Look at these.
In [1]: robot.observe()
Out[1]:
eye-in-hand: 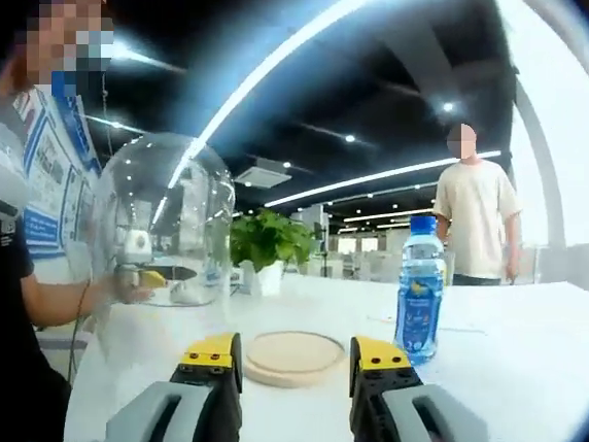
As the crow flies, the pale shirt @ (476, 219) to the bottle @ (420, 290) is 92 cm.
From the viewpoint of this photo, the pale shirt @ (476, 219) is 78 cm away.
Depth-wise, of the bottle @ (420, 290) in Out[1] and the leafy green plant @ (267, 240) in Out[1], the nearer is the bottle.
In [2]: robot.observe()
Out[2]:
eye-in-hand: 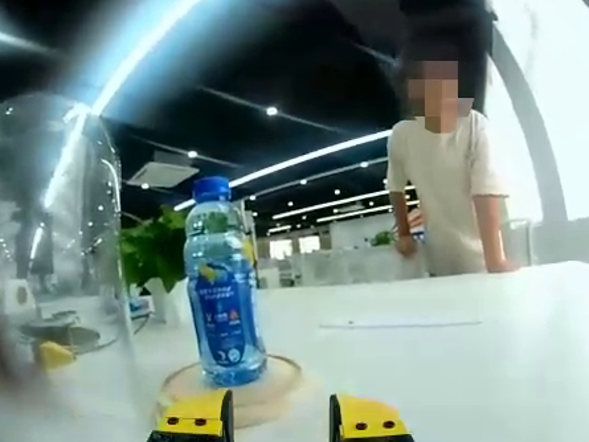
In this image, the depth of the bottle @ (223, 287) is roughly 24 cm.
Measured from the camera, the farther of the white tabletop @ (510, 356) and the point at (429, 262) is the point at (429, 262).
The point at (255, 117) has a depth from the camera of 349 cm.
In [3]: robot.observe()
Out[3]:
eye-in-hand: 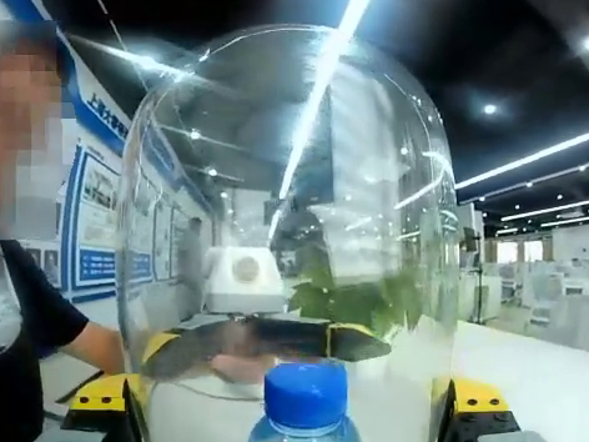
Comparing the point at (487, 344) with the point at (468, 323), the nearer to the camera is the point at (487, 344).
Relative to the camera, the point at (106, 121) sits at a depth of 187 cm.
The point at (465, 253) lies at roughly 336 cm from the camera.
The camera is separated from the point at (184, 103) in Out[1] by 249 cm.
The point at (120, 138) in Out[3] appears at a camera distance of 218 cm.
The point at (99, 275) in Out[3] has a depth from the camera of 184 cm.
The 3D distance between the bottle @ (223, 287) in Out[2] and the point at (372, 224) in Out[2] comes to 545 cm.
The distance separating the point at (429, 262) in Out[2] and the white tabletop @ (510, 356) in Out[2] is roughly 96 cm.
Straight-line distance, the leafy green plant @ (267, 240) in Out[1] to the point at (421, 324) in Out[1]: 56 cm.
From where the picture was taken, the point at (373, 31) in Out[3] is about 183 cm away.
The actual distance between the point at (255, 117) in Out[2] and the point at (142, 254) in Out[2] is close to 322 cm.
